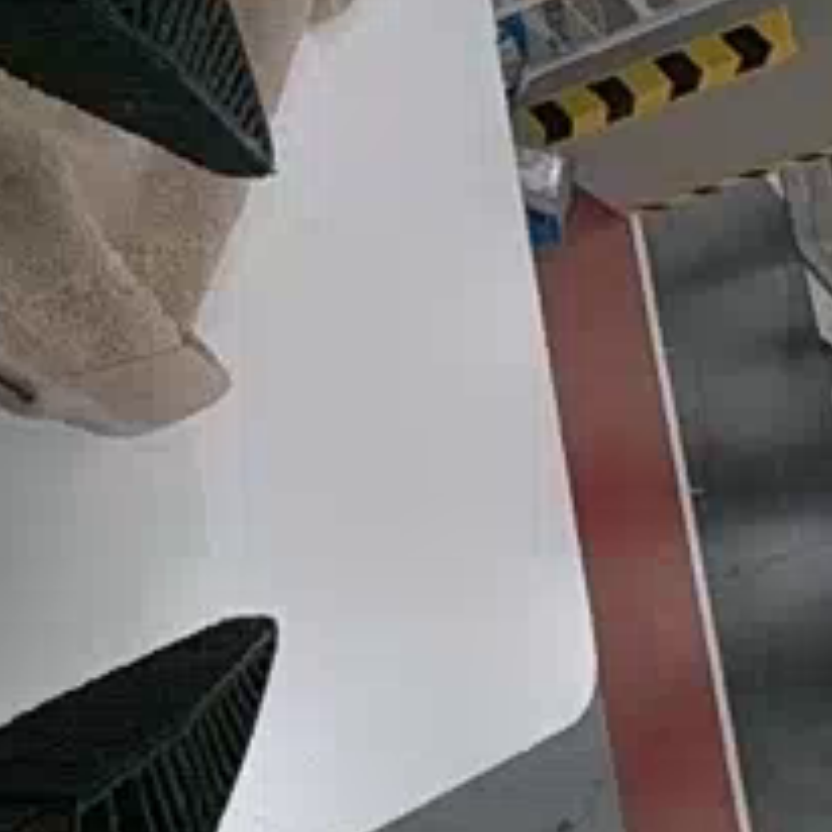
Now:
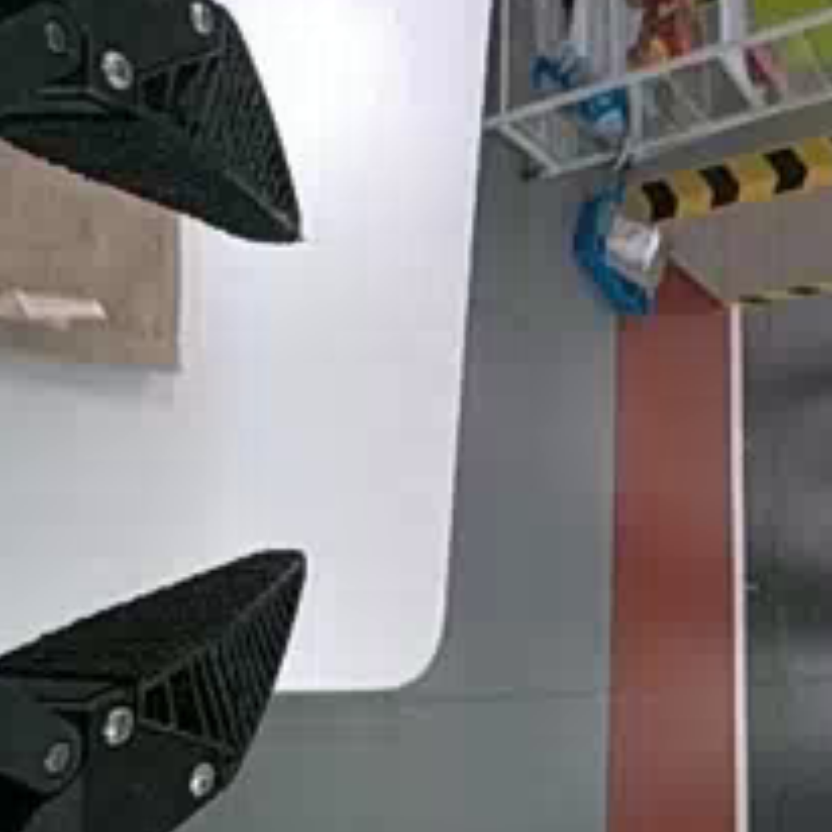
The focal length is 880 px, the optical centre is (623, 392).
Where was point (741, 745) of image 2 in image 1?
[711, 637]
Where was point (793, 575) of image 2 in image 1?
[727, 469]
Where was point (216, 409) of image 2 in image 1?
[395, 500]
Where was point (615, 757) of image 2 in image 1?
[608, 676]
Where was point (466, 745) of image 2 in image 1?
hidden
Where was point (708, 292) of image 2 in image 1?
[608, 206]
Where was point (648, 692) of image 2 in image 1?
[624, 609]
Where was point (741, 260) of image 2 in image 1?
[640, 170]
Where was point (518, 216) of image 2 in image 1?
hidden
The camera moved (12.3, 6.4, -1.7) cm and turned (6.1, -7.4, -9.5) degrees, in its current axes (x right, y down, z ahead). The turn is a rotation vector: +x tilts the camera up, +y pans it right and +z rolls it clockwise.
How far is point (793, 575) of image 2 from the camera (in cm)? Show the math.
In image 1: (727, 469)
Lens distortion: small
With the camera's turn undone = (727, 469) rotated by (-6.1, 7.4, 9.5) degrees = (824, 594)
Disparity in x = 824 - 793 = 31 px
Pixels from centre = 824 - 623 = 201 px
Depth = (focal length · move right - pixels from centre · move ahead) / disparity = (880 · 12.3 - 201 · (-1.7)) / 31 = (10824 - (-341.7)) / 31 = 11165.7 / 31 = 360.2 cm
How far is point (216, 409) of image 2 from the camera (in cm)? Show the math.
In image 1: (395, 500)
Lens distortion: small
With the camera's turn undone = (395, 500) rotated by (-6.1, 7.4, 9.5) degrees = (488, 563)
Disparity in x = 488 - 216 = 272 px
Pixels from centre = 488 - 623 = -135 px
Depth = (focal length · move right - pixels from centre · move ahead) / disparity = (880 · 12.3 - (-135) · (-1.7)) / 272 = (10824 - 229.5) / 272 = 10594.5 / 272 = 39.0 cm
